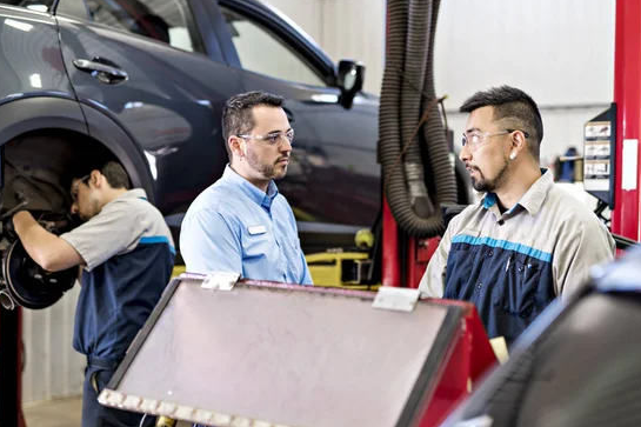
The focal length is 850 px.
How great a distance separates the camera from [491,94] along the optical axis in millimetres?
2512

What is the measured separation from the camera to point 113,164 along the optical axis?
3531 mm

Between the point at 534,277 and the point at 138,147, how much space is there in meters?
1.95

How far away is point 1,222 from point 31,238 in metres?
0.21

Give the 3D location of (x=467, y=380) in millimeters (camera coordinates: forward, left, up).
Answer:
(1497, -261, -296)

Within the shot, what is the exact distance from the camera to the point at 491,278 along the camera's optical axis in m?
2.28

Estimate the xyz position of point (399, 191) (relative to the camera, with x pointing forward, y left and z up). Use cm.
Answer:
(422, -39, 11)

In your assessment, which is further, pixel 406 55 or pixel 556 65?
pixel 556 65

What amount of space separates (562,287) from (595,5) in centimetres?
731

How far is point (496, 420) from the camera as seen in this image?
50.1 inches

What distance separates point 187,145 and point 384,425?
258cm

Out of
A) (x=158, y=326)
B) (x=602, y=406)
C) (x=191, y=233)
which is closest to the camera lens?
(x=602, y=406)

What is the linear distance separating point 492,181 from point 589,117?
6961mm

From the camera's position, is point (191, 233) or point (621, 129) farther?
point (621, 129)

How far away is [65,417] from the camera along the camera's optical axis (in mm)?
5510

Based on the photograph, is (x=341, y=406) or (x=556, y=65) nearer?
(x=341, y=406)

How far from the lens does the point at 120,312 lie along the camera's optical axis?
3447mm

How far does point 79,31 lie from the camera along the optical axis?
342 centimetres

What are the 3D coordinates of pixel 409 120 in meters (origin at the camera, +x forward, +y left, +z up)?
(4.24, -0.45, 0.47)

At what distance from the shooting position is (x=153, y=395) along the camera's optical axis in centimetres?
166

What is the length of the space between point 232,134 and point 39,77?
32.5 inches

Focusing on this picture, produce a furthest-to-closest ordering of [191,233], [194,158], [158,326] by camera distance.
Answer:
[194,158] → [191,233] → [158,326]

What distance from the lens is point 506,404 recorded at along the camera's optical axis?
1.30m
